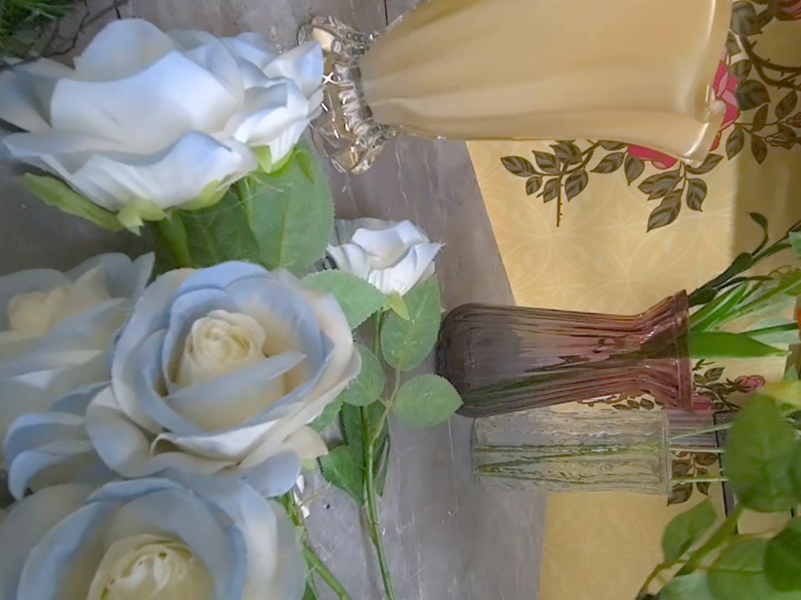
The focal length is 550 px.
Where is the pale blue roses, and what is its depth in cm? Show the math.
Location: (228, 358)
Edges: (189, 470), (271, 271)
Span in the image = sqrt((271 - 189)^2 + (470 - 271)^2) = 215 px
Physical span: about 6.3 cm
Distance from the camera = focal length * physical span / span in the image = 550 * 6.3 / 215 = 16.1 cm
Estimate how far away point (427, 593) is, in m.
0.463
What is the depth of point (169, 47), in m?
0.164
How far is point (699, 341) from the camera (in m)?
0.420
